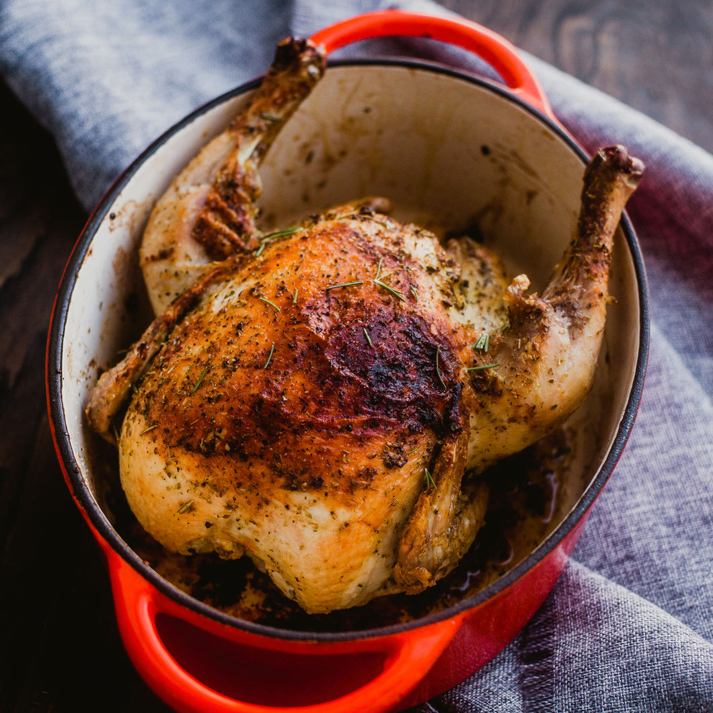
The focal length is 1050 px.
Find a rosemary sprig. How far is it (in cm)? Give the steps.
Position in the image: (438, 368)
Endpoints: (436, 346), (443, 388)
Size in pixels = sqrt((443 - 436)**2 + (388 - 346)**2) = 43 px
Real size ~ 1.7 cm
Depth = focal length * real size / size in pixels = 1050 * 1.7 / 43 = 41.5 cm
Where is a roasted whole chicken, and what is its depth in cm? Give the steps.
Position in the image: (339, 368)
Endpoints: (107, 437), (604, 283)
Size in pixels = sqrt((604 - 107)**2 + (437 - 283)**2) = 520 px
Real size ~ 21.2 cm
Depth = focal length * real size / size in pixels = 1050 * 21.2 / 520 = 42.8 cm
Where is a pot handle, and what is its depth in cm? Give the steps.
Position in the image: (447, 35)
Endpoints: (319, 31), (539, 82)
Size in pixels = sqrt((539 - 319)**2 + (82 - 31)**2) = 226 px
Real size ~ 11.1 cm
Depth = focal length * real size / size in pixels = 1050 * 11.1 / 226 = 51.6 cm
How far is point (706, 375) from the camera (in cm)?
57.0
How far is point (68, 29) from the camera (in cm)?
59.5
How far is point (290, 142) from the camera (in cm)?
56.8
